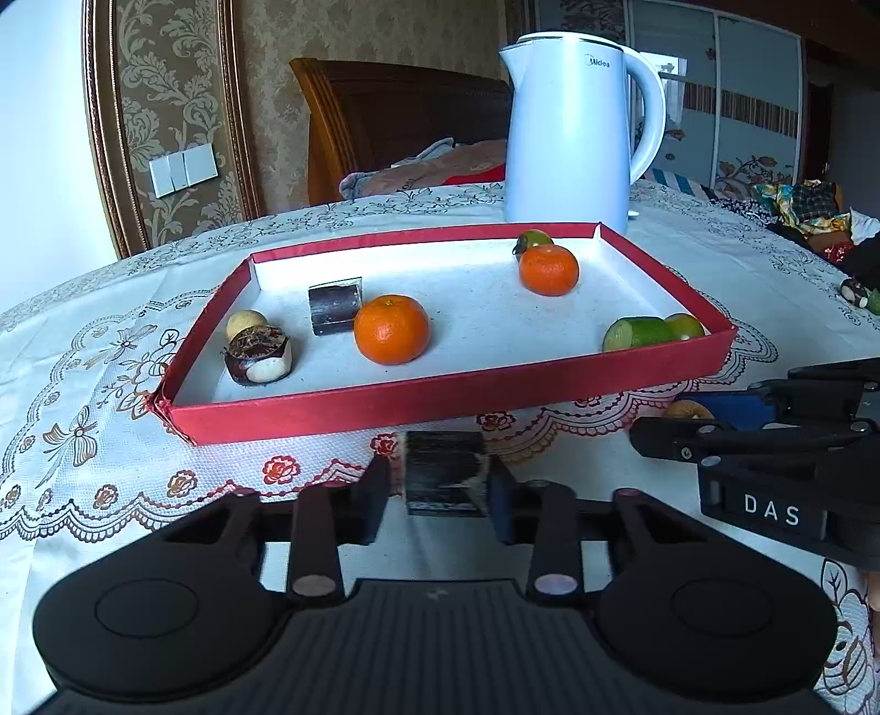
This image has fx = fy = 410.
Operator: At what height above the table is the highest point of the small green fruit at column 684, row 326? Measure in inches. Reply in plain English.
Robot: The top of the small green fruit at column 684, row 326 is 1.3 inches above the table.
